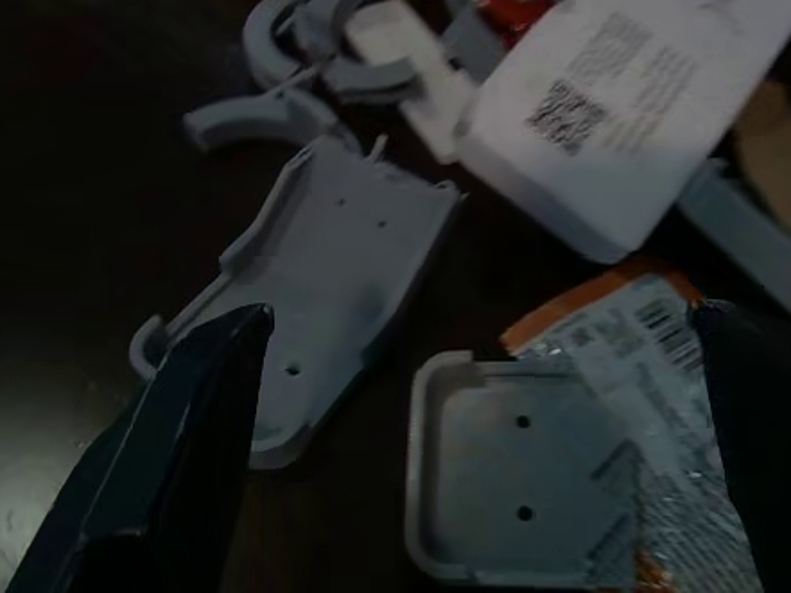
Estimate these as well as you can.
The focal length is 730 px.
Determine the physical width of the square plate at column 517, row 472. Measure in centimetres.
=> 4.8 centimetres
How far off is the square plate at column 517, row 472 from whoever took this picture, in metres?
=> 0.149 metres
